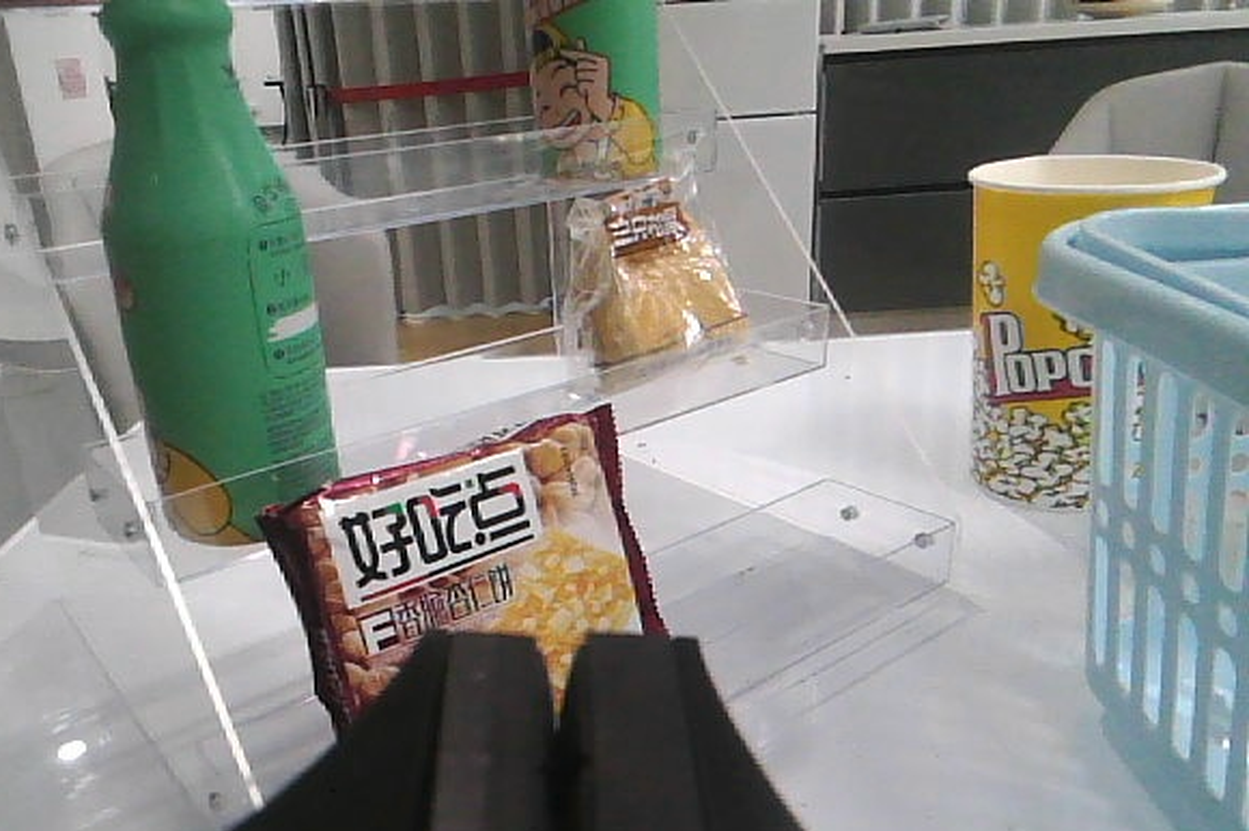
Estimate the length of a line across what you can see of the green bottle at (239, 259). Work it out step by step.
Actual size ≈ 6.4 cm
Endpoints: (115, 282), (308, 247)
Apparent size = √((308 - 115)² + (282 - 247)²) = 196 px
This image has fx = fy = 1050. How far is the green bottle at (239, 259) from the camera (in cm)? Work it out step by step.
Depth = focal length × actual size / apparent size = 1050 × 6.4 / 196 = 34.3 cm
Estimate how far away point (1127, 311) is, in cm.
30.6
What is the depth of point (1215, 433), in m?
0.295
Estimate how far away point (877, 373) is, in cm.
81.7
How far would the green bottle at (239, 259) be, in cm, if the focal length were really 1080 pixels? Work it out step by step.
Depth = focal length × actual size / apparent size = 1080 × 6.4 / 196 = 35.3 cm
